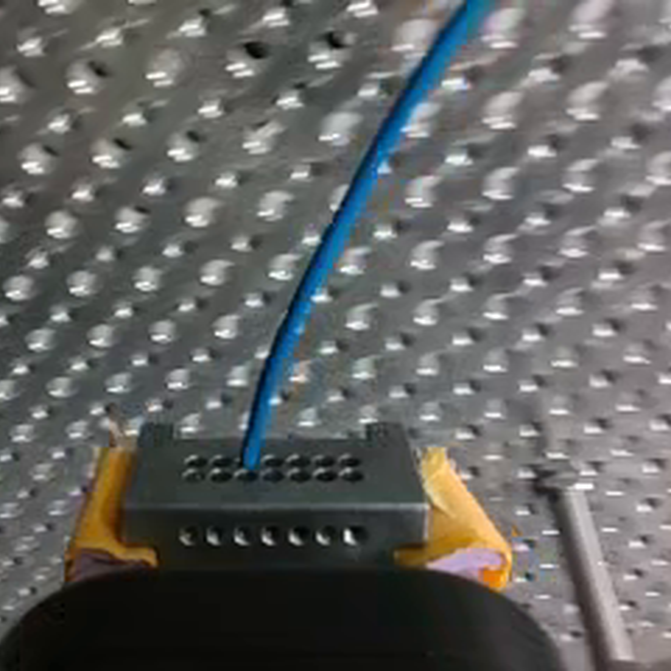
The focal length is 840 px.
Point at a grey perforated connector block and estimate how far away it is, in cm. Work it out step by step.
Position in the image: (325, 510)
Opposite edges: (124, 496), (423, 496)
Size in pixels = 423 - 124 = 299 px
Actual size ~ 4.0 cm
Distance = focal length * actual size / size in pixels = 840 * 4.0 / 299 = 11.2 cm
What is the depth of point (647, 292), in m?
0.24
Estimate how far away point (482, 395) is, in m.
0.27
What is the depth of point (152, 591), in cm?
8.2
